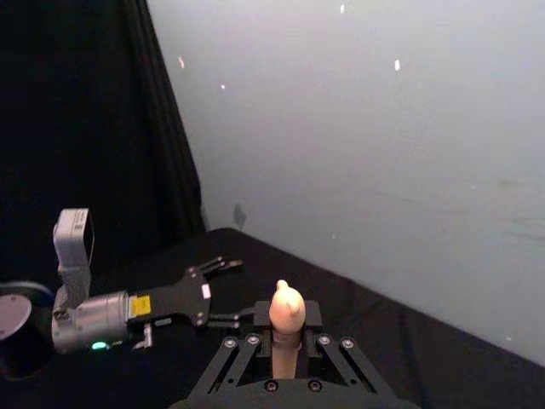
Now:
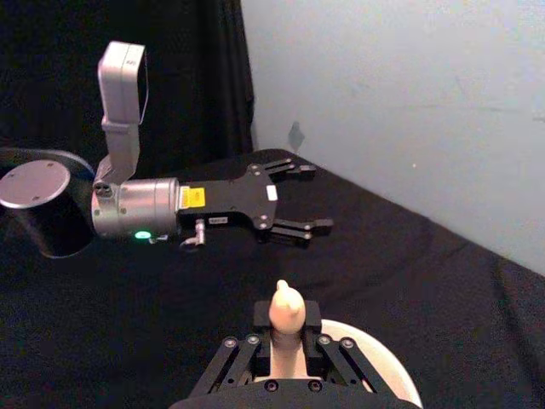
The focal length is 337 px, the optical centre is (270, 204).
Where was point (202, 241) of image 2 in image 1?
[150, 344]
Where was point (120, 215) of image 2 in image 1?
[77, 332]
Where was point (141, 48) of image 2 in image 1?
[86, 211]
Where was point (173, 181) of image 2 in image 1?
[122, 294]
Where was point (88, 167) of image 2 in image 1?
[47, 292]
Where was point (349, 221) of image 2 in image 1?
hidden
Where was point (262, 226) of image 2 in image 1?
[199, 322]
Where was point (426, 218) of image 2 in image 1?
[351, 280]
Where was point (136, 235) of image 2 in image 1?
[93, 346]
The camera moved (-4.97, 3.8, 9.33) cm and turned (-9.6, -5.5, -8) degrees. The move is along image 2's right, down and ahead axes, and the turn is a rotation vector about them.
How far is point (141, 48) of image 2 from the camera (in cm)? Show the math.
In image 1: (86, 211)
Lens distortion: small
Without the rotation = (86, 211) rotated by (9.6, 5.5, 8) degrees = (128, 132)
Parallax in y = 132 - 48 = 84 px
Pixels from centre = 132 - 204 = -72 px
Depth = (focal length * move down - pixels from centre * move ahead) / parallax = (337 * 3.8 - (-72) * 9.33) / 84 = (1280.6 - (-671.76)) / 84 = 1952.36 / 84 = 23.2 cm
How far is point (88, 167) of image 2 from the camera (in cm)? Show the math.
In image 1: (47, 292)
Lens distortion: small
Without the rotation = (47, 292) rotated by (9.6, 5.5, 8) degrees = (89, 204)
Parallax in y = 204 - 167 = 37 px
Pixels from centre = 204 - 204 = 0 px
Depth = (focal length * move down - pixels from centre * move ahead) / parallax = (337 * 3.8 - 0 * 9.33) / 37 = (1280.6 - 0) / 37 = 1280.6 / 37 = 34.6 cm
